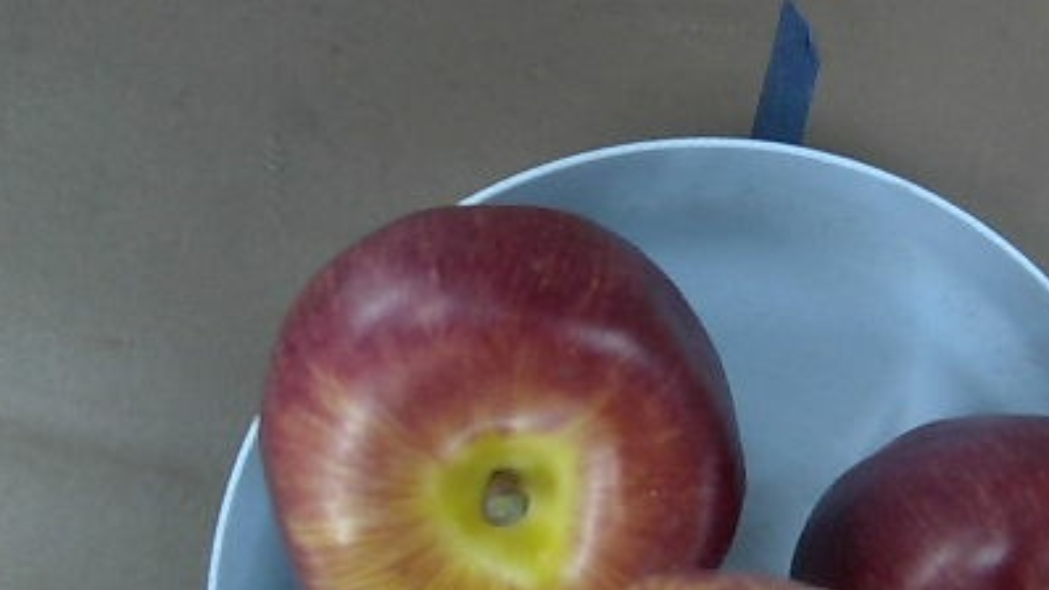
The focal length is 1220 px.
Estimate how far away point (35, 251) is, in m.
0.234
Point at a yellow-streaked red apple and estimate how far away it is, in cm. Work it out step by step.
Location: (499, 417)
Edge pixels: (287, 550), (692, 313)
Span in the image = sqrt((692 - 287)**2 + (550 - 313)**2) = 469 px
Real span ~ 6.9 cm
Distance = focal length * real span / span in the image = 1220 * 6.9 / 469 = 17.9 cm
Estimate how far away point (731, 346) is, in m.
0.240
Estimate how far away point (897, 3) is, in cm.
23.8
